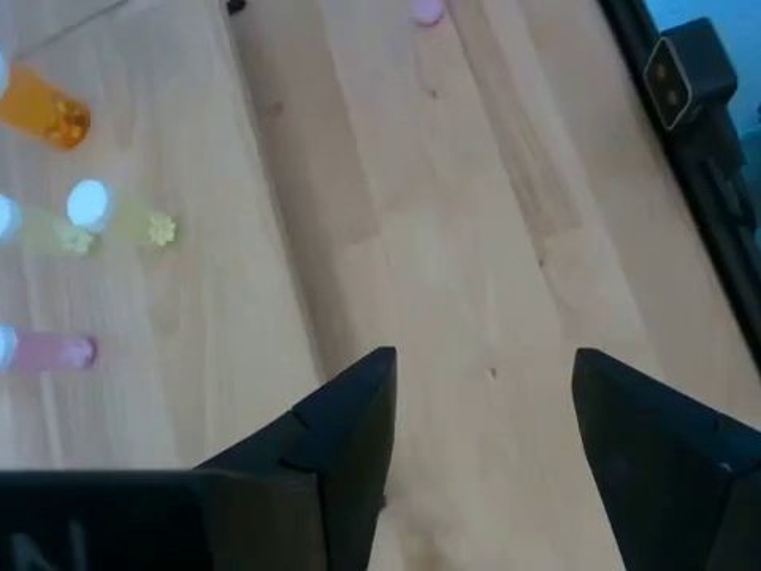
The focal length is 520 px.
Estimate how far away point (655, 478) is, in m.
0.074
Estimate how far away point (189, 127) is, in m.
0.352
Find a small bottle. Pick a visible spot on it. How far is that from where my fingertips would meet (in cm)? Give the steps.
Where the fingertips would meet: at (484, 379), depth: about 11.0 cm
Small bottle: at (5, 348), depth: about 28.2 cm
Ahead = object depth - fingertip depth = 28.2 - 11.0 = 17.2 cm
Right of the fingertips: about -25.0 cm
Down from the fingertips: about 1.3 cm
Total distance = sqrt(ahead^2 + right^2 + down^2) = sqrt(17.2^2 + (-25.0)^2 + 1.3^2) = 30.4 cm
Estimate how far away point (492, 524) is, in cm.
31.0
